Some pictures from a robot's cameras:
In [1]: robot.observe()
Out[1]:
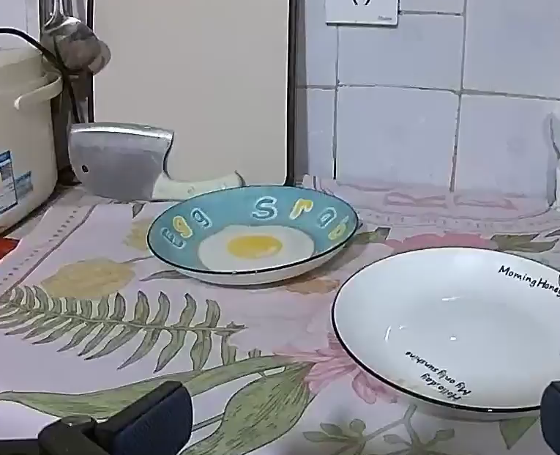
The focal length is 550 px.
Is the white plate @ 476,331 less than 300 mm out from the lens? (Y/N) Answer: N
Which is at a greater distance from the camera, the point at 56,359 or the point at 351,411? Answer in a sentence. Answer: Of the point at 56,359 and the point at 351,411, the one sitting further away is the point at 56,359.
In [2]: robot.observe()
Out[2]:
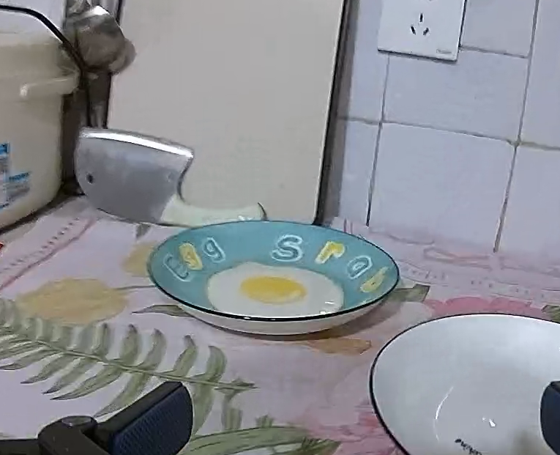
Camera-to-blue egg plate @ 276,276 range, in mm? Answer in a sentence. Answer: In camera coordinates, the blue egg plate @ 276,276 has a depth of 473 mm.
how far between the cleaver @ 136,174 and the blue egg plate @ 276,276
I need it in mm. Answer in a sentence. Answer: The real-world distance between the cleaver @ 136,174 and the blue egg plate @ 276,276 is approximately 237 mm.
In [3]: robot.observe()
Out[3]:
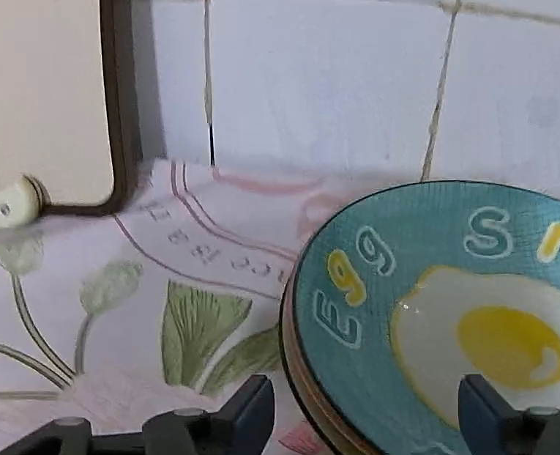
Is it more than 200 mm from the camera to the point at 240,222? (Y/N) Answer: Y
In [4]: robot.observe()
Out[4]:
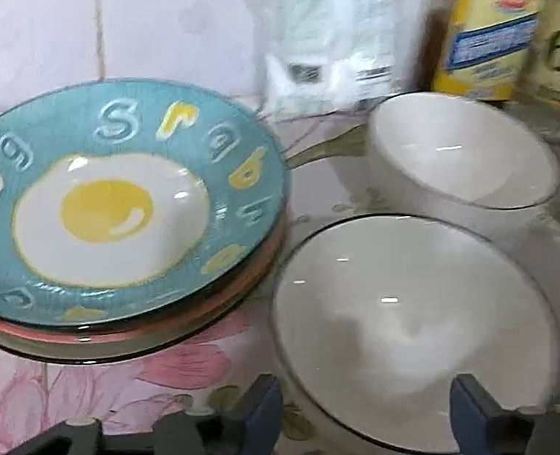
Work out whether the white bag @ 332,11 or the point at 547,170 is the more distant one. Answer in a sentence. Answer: Of the pair the white bag @ 332,11 and the point at 547,170, the one farther out is the white bag @ 332,11.
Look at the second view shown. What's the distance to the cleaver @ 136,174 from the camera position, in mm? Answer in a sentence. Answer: The estimated depth of the cleaver @ 136,174 from the camera is 611 mm.
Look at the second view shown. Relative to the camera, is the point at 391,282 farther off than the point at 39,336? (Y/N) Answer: Y
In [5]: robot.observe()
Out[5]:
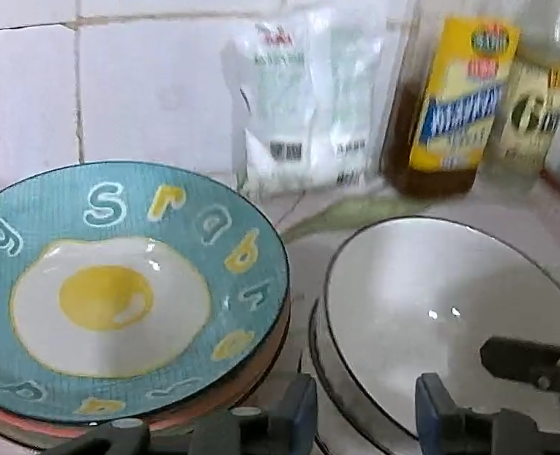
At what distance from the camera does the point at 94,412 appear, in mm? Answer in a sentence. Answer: In this image, the depth of the point at 94,412 is roughly 217 mm.
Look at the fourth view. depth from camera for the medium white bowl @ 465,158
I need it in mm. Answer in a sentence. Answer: Measured from the camera, the medium white bowl @ 465,158 is 358 mm away.
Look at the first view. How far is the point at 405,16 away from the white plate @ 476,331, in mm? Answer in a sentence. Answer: distance from the point at 405,16 to the white plate @ 476,331 is roughly 399 mm
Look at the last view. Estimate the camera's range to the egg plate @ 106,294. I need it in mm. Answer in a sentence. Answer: The z-distance from the camera to the egg plate @ 106,294 is 294 mm.
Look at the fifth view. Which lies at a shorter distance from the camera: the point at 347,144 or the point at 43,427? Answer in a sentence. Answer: Between the point at 43,427 and the point at 347,144, the nearer to the camera turns out to be the point at 43,427.
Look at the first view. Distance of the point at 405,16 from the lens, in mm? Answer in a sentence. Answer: Relative to the camera, the point at 405,16 sits at a depth of 605 mm.
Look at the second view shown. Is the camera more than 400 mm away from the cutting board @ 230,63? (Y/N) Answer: Y
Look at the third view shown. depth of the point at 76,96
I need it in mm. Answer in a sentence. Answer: The image puts the point at 76,96 at a depth of 307 mm.
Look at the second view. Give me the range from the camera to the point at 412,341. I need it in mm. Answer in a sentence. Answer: The z-distance from the camera to the point at 412,341 is 329 mm.
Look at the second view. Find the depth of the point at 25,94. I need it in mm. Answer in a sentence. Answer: The image puts the point at 25,94 at a depth of 513 mm.
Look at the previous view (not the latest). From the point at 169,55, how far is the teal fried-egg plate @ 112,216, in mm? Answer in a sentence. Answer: The distance from the point at 169,55 to the teal fried-egg plate @ 112,216 is 174 mm.
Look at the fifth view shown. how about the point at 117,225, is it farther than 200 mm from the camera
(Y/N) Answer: Y
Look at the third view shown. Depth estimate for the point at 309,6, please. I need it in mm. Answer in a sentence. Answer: Seen from the camera, the point at 309,6 lies at a depth of 316 mm.
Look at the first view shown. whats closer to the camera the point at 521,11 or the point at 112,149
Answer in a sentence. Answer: For the point at 521,11 versus the point at 112,149, closer to the camera is the point at 521,11.
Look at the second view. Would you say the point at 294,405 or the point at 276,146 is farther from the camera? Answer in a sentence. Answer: Of the two, the point at 294,405 and the point at 276,146, the farther is the point at 276,146.
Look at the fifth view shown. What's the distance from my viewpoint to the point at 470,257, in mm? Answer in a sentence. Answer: From where the picture was taken, the point at 470,257 is about 226 mm away.
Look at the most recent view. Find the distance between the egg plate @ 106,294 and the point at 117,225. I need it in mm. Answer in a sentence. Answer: A string stretched from the egg plate @ 106,294 to the point at 117,225 would measure 62 mm.
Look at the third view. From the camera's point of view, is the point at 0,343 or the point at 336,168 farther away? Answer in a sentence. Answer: Measured from the camera, the farther of the point at 336,168 and the point at 0,343 is the point at 336,168.
